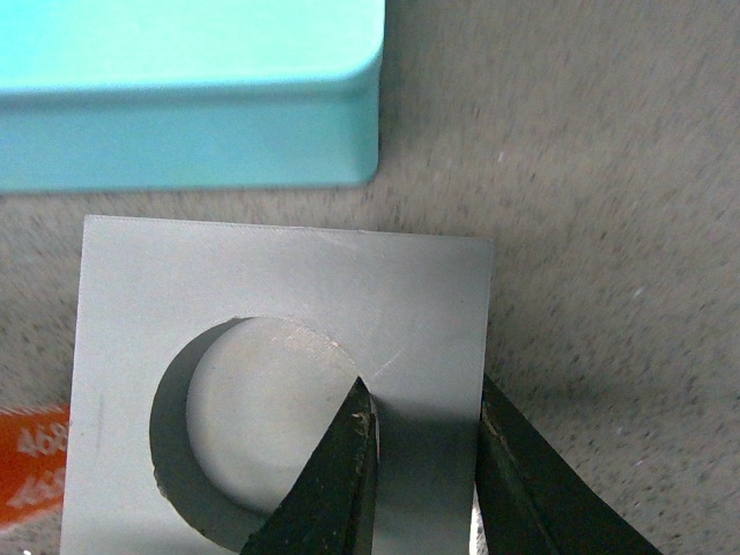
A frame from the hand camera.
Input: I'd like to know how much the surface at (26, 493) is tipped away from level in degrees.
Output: 90
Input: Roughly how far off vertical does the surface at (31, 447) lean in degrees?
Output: 2
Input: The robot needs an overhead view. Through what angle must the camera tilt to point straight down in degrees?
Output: 15
